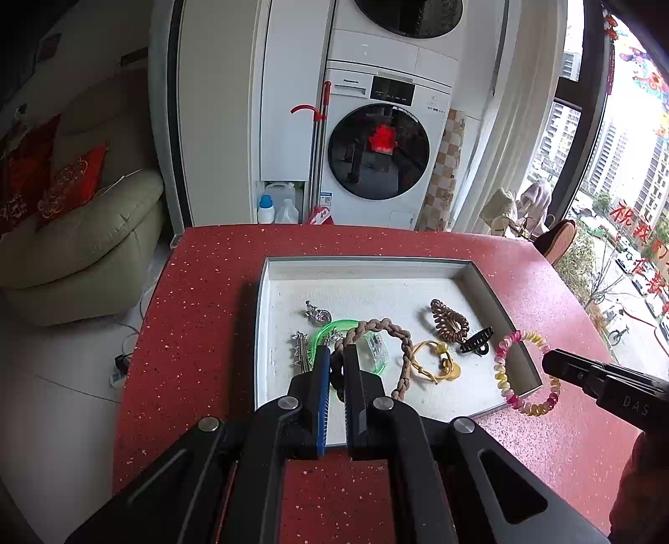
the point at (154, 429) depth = 16.9 cm
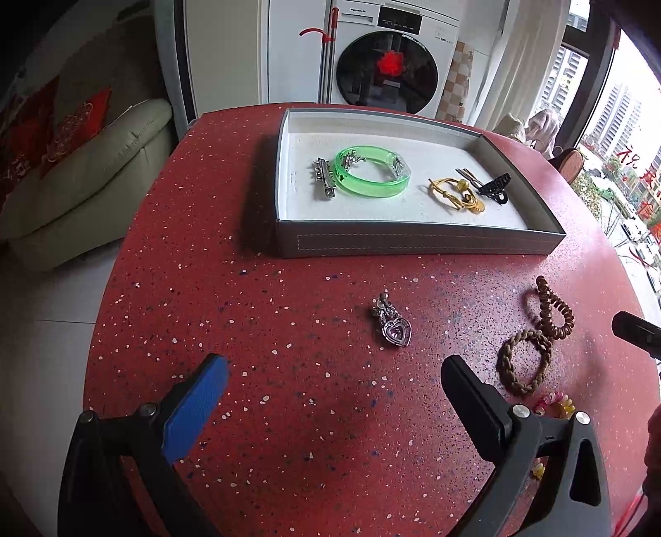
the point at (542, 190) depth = 30.4 cm
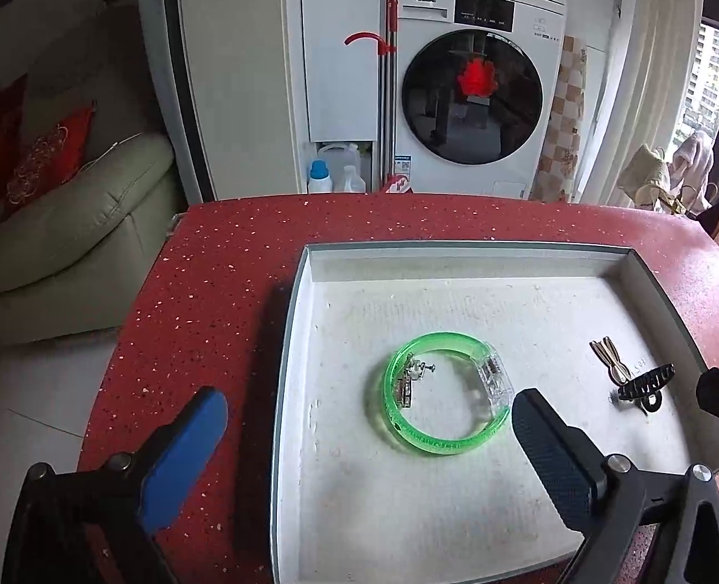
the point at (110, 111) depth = 81.5 cm
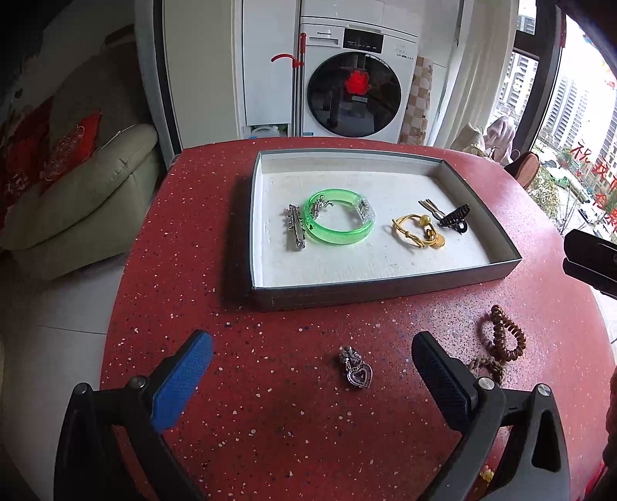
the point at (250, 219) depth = 20.6 cm
